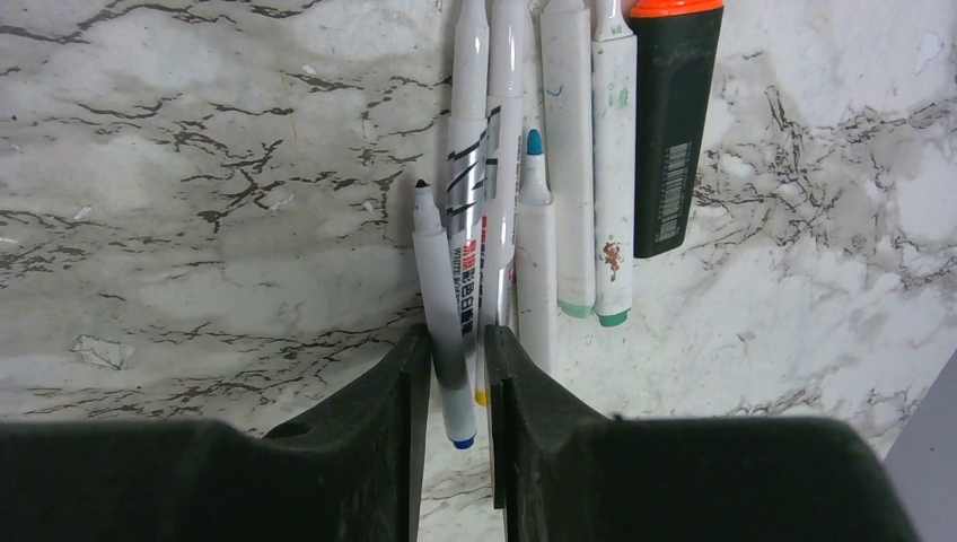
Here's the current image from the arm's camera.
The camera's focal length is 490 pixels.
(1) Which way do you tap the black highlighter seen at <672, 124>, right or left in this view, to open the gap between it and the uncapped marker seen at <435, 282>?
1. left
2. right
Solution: 2.
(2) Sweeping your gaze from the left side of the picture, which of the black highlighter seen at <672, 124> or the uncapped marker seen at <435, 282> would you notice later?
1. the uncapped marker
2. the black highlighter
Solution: 2.
